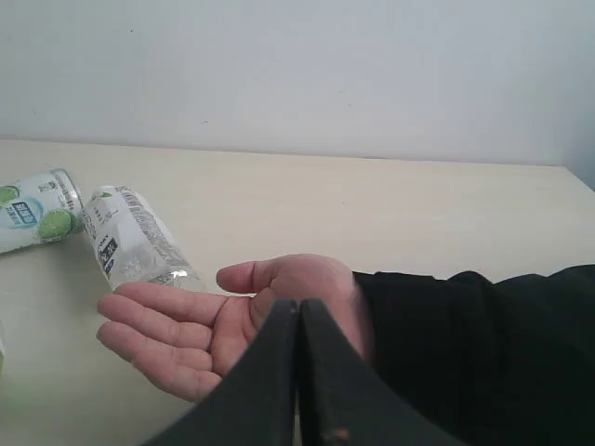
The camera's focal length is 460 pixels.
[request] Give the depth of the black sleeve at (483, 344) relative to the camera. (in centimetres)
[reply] About 22.3 cm.
